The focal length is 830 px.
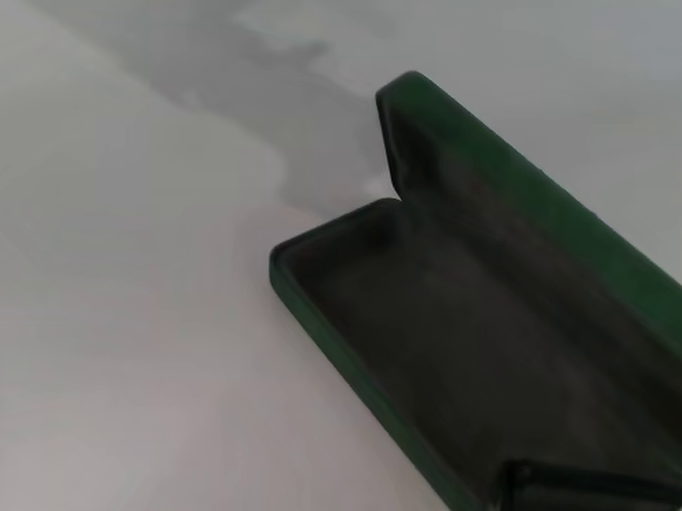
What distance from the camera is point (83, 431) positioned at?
274mm

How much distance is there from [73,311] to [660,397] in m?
0.20

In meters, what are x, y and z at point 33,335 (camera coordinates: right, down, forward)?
(-0.108, 0.028, 0.294)

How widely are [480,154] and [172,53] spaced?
0.17 m

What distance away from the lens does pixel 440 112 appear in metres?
0.29

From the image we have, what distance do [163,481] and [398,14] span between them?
10.28 inches

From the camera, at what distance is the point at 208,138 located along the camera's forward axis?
0.36 metres

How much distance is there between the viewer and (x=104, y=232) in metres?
0.32

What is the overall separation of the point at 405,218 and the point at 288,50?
0.375 ft

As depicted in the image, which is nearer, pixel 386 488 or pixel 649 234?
pixel 386 488

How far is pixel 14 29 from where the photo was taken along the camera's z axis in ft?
1.29

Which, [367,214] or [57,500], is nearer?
[57,500]

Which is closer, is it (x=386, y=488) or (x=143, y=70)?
(x=386, y=488)

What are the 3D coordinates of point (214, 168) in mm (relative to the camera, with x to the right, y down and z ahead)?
(-53, -36, 348)

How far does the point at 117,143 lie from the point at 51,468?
0.14 m

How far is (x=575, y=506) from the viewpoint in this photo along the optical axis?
267 millimetres

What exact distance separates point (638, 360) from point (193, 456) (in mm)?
148

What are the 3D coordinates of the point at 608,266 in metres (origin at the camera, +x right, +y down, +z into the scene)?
(0.085, 0.004, 0.267)

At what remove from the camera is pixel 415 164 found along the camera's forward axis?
31.1 centimetres

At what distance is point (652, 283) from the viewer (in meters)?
0.26

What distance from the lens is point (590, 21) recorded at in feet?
1.42
